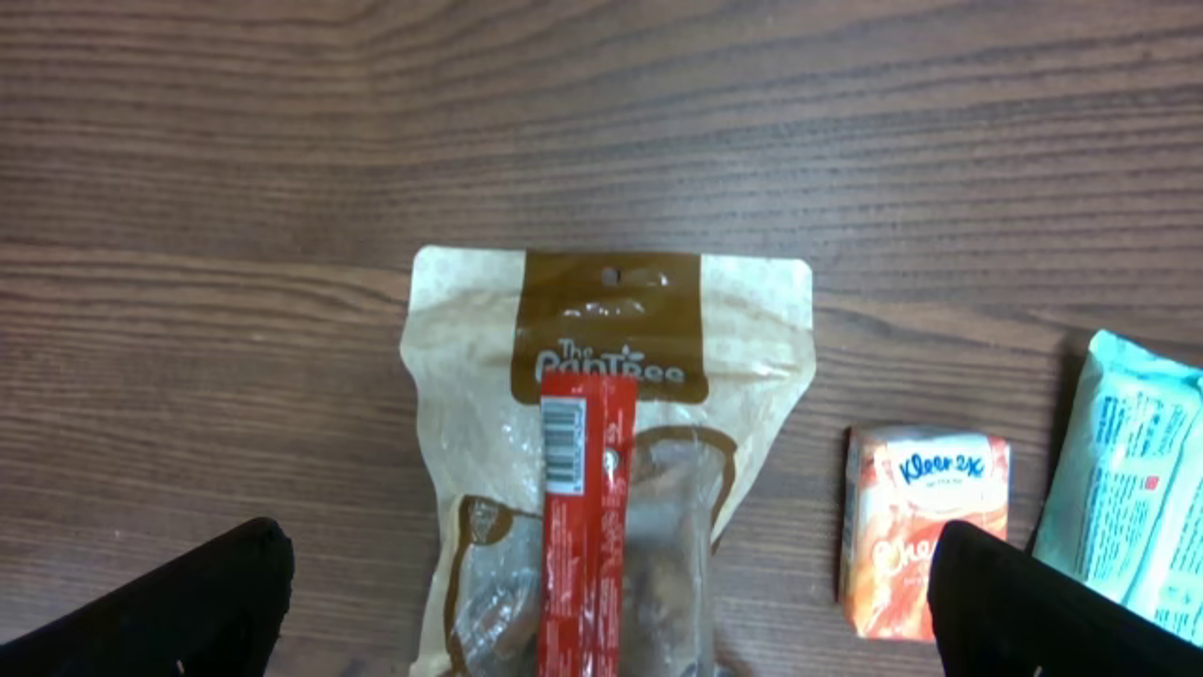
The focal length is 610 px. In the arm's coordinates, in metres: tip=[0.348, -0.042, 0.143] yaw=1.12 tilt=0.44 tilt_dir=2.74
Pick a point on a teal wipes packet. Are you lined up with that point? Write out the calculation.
Teal wipes packet: pixel (1121, 525)
Going straight down, the gripper lands at: (608, 433)
Error right in the image ≈ 0.185 m
Error up in the image ≈ -0.033 m
Image right, in the arm's axes = (cos(yaw), sin(yaw)) = (cos(1.12), sin(1.12)) = (0.436, 0.900)
Image up, in the arm's axes = (-sin(yaw), cos(yaw)) = (-0.900, 0.436)
Move = error right × image right + error up × image up = 0.185 × (0.436, 0.900) + (-0.033) × (-0.900, 0.436) = (0.110, 0.152) m
New position = tip + move = (0.348, -0.042) + (0.110, 0.152) = (0.458, 0.110) m
Length of the move = √(0.110² + 0.152²) = 0.188 m
Lined up (within 0.02 m)? 0.188 ≥ 0.02, so no
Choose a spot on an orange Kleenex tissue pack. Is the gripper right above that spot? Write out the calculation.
Orange Kleenex tissue pack: pixel (929, 472)
Going straight down, the gripper lands at: (608, 433)
Error right in the image ≈ 0.115 m
Error up in the image ≈ -0.014 m
Image right, in the arm's axes = (cos(yaw), sin(yaw)) = (cos(1.12), sin(1.12)) = (0.436, 0.900)
Image up, in the arm's axes = (-sin(yaw), cos(yaw)) = (-0.900, 0.436)
Move = error right × image right + error up × image up = 0.115 × (0.436, 0.900) + (-0.014) × (-0.900, 0.436) = (0.063, 0.097) m
New position = tip + move = (0.348, -0.042) + (0.063, 0.097) = (0.411, 0.055) m
Length of the move = √(0.063² + 0.097²) = 0.116 m
Lined up (within 0.02 m)? 0.116 ≥ 0.02, so no
